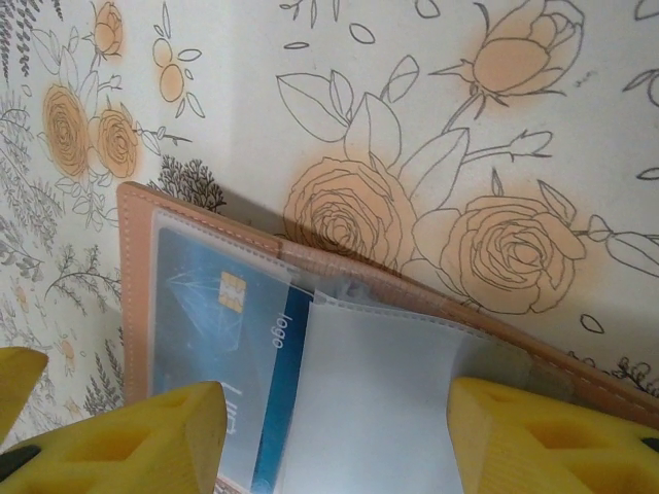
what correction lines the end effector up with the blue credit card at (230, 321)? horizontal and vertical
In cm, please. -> left 3.1 cm; up 0.3 cm
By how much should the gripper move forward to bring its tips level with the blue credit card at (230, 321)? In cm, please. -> 2.7 cm
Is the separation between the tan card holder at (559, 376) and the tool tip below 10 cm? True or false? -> true
